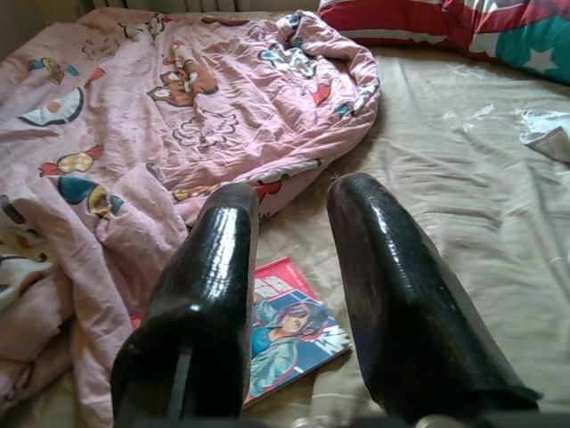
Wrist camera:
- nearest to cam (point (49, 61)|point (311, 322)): point (311, 322)
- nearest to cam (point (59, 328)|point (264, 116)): point (59, 328)
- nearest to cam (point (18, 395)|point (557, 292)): point (18, 395)
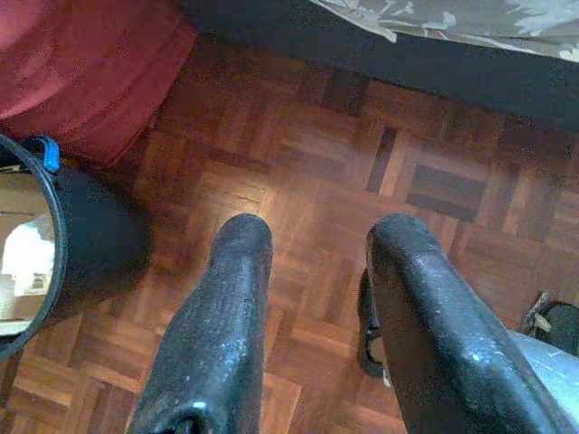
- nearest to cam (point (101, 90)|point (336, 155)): point (101, 90)
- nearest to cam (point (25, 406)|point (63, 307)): point (63, 307)
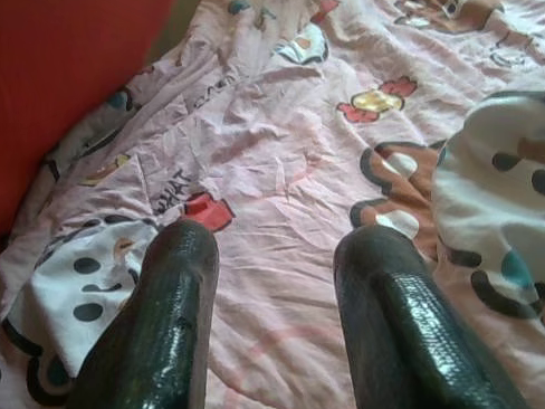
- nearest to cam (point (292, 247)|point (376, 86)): point (292, 247)
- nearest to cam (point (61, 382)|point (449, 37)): point (61, 382)
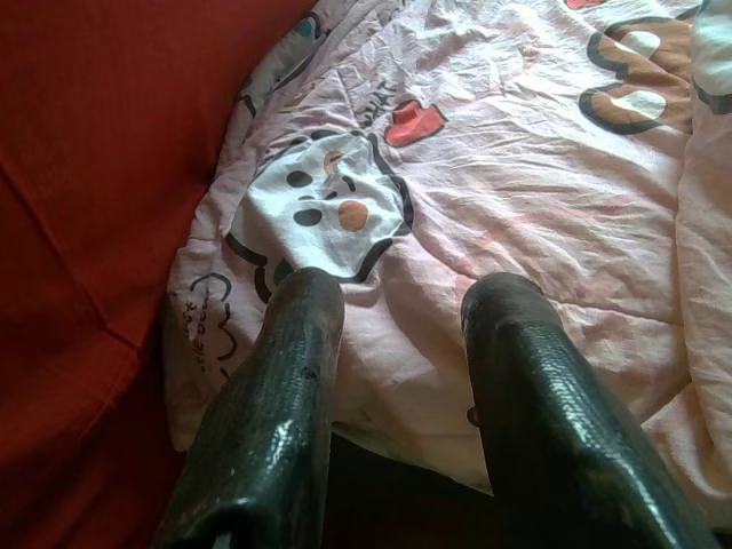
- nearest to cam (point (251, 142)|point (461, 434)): point (461, 434)
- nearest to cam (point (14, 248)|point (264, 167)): point (14, 248)
